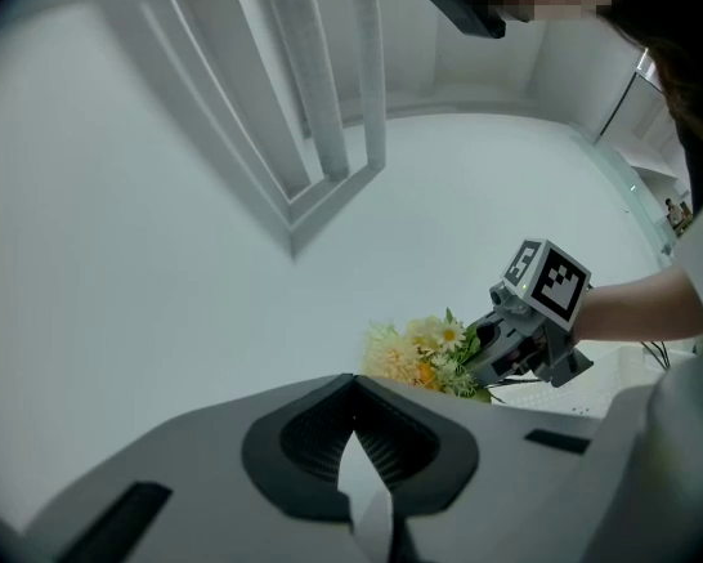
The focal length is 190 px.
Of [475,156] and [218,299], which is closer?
[218,299]

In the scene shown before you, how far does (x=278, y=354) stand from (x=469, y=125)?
5.546 feet

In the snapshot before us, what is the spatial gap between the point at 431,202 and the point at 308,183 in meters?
0.626

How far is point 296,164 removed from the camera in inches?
32.54

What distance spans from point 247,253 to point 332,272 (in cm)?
34.4

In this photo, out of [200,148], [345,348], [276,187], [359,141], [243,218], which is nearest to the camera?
[200,148]

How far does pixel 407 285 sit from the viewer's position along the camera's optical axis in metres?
0.687

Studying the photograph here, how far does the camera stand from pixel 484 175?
0.816 metres

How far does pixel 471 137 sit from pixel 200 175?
142.3 cm

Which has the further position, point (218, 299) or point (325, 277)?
point (325, 277)

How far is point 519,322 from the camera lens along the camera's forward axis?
160 mm

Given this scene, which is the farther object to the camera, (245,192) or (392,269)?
(392,269)

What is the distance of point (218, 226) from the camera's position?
0.373 meters

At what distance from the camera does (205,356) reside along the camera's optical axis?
10.17 inches

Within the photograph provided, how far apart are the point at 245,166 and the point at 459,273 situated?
834 mm

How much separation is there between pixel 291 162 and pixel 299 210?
231 mm

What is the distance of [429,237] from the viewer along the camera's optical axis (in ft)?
2.427

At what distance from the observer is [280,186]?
84.3 centimetres

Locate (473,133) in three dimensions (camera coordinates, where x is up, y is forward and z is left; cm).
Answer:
(96.7, 95.5, -78.8)

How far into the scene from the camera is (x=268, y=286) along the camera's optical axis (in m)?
0.546

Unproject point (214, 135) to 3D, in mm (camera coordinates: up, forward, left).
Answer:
(382, 374, 359)

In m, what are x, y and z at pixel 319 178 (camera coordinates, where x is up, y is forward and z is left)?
(0.551, 0.960, 0.169)

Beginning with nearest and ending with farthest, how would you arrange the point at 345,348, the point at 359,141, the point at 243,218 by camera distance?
the point at 243,218 → the point at 345,348 → the point at 359,141
